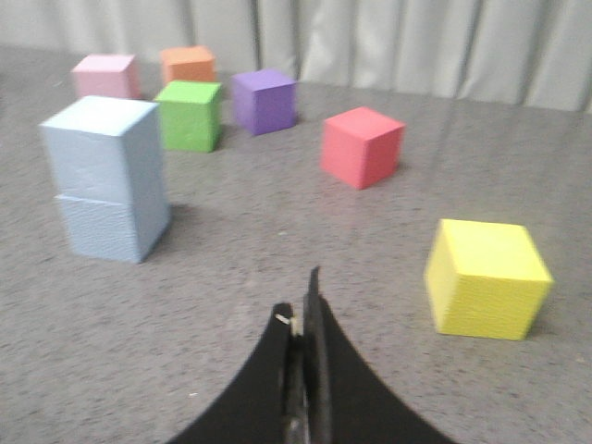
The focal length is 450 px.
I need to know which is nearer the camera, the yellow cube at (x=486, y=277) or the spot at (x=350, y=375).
the spot at (x=350, y=375)
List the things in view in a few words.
colored blocks, dark gripper, speckled grey surface, pale background
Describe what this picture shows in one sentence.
Several colored blocks are spread over a speckled grey surface, with a dark gripper reaching in from the bottom of the frame.
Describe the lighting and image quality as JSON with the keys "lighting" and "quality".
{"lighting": "soft and even", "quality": "slightly blurry"}
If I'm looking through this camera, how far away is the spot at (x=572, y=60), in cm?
about 64.6 centimeters
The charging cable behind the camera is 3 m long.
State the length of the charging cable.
The charging cable is 3 m long.
